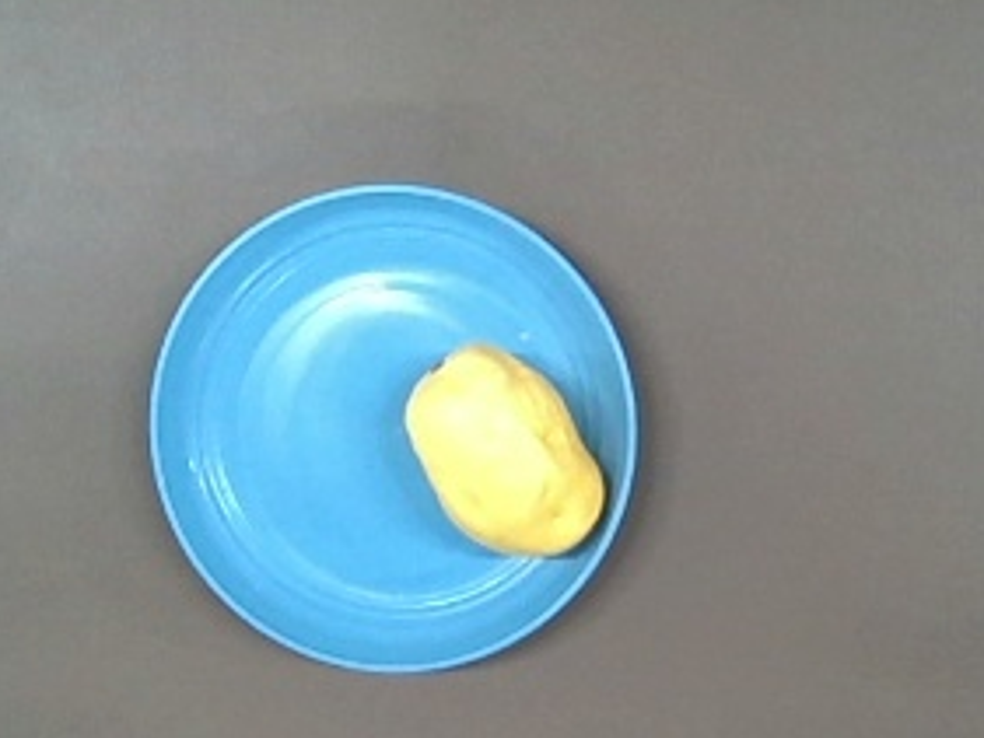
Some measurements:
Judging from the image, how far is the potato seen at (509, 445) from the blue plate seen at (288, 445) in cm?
10.4 centimeters
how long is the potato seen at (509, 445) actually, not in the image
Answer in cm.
8.8 centimeters
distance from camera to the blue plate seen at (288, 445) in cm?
56.9 centimeters
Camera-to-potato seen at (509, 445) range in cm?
52.1 centimeters
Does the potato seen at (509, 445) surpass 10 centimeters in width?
no
